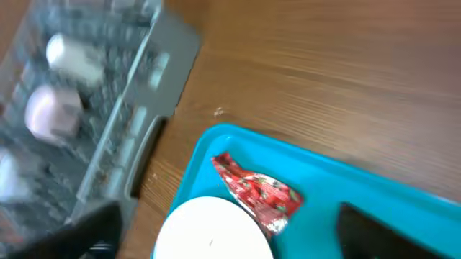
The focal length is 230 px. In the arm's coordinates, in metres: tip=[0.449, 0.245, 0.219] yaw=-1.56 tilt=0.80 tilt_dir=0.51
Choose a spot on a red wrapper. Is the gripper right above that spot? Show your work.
Red wrapper: pixel (269, 200)
Spot straight below the gripper: (309, 197)
Error right in the picture ≈ -0.046 m
Error up in the picture ≈ -0.004 m
Picture right, in the arm's axes = (cos(yaw), sin(yaw)) = (cos(-1.56), sin(-1.56)) = (0.011, -1.000)
Picture up, in the arm's axes = (-sin(yaw), cos(yaw)) = (1.000, 0.011)
Move = error right × picture right + error up × picture up = -0.046 × (0.011, -1.000) + (-0.004) × (1.000, 0.011) = (-0.005, 0.046) m
Goal = tip + move = (0.449, 0.245) + (-0.005, 0.046) = (0.444, 0.291) m
Length of the move = √((-0.005)² + 0.046²) = 0.046 m
Lined up (within 0.02 m)? 0.046 ≥ 0.02, so no
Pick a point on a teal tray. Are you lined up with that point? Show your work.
Teal tray: pixel (418, 213)
Spot straight below the gripper: (309, 197)
Error right in the picture ≈ 0.108 m
Error up in the picture ≈ -0.013 m
Picture right, in the arm's axes = (cos(yaw), sin(yaw)) = (cos(-1.56), sin(-1.56)) = (0.011, -1.000)
Picture up, in the arm's axes = (-sin(yaw), cos(yaw)) = (1.000, 0.011)
Move = error right × picture right + error up × picture up = 0.108 × (0.011, -1.000) + (-0.013) × (1.000, 0.011) = (-0.012, -0.108) m
Goal = tip + move = (0.449, 0.245) + (-0.012, -0.108) = (0.437, 0.137) m
Length of the move = √((-0.012)² + (-0.108)²) = 0.109 m
Lined up (within 0.02 m)? 0.109 ≥ 0.02, so no
